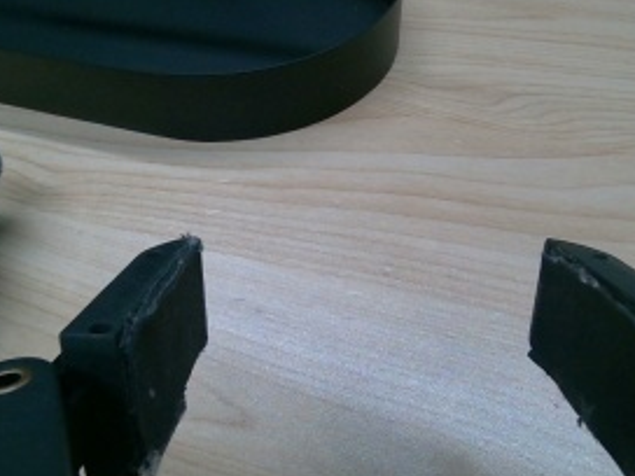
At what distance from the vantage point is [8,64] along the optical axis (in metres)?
0.202

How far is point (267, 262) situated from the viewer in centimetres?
16.3

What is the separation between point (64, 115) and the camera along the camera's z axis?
0.705 feet

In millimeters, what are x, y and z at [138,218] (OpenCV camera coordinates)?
(-62, -7, 178)

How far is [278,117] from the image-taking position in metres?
0.196

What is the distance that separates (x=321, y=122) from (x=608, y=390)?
154 millimetres

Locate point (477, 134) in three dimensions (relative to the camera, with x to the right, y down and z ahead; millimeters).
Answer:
(62, -40, 197)

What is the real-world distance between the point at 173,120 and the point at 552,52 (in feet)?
0.559

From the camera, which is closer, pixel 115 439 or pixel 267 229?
pixel 115 439

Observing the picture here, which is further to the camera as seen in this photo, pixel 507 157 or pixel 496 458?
pixel 507 157

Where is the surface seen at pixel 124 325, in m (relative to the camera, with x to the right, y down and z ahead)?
(-0.026, 0.012, 0.068)

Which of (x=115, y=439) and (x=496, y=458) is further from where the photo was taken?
(x=496, y=458)

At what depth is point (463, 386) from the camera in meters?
0.133

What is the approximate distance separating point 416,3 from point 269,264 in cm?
17.8

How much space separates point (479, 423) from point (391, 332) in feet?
0.110

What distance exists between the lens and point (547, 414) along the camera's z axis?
0.417ft

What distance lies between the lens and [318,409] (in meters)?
0.131

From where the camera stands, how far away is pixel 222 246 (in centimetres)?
16.8

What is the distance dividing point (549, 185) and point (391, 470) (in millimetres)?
114

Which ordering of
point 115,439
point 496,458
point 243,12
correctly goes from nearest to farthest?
point 115,439 → point 496,458 → point 243,12

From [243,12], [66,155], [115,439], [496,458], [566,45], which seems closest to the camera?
[115,439]

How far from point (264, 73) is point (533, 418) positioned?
13.8cm

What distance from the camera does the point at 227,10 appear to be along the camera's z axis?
0.261 meters
